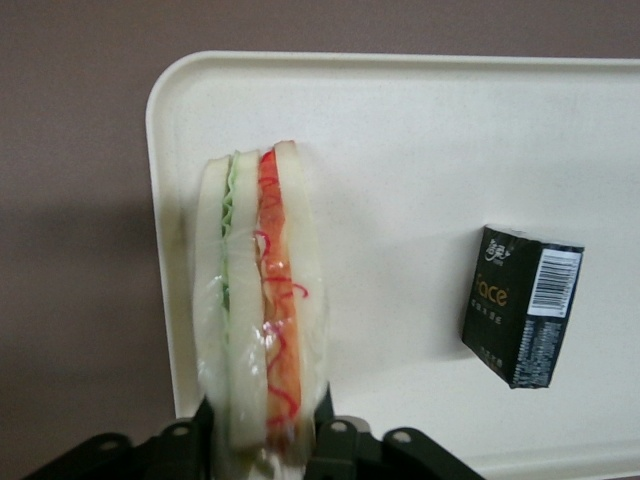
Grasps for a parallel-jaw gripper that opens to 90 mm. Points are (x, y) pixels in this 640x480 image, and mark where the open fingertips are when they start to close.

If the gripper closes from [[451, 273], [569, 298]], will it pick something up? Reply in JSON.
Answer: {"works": true}

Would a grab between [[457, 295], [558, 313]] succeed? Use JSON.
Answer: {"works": true}

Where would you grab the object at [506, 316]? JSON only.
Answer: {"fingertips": [[486, 370], [500, 219]]}

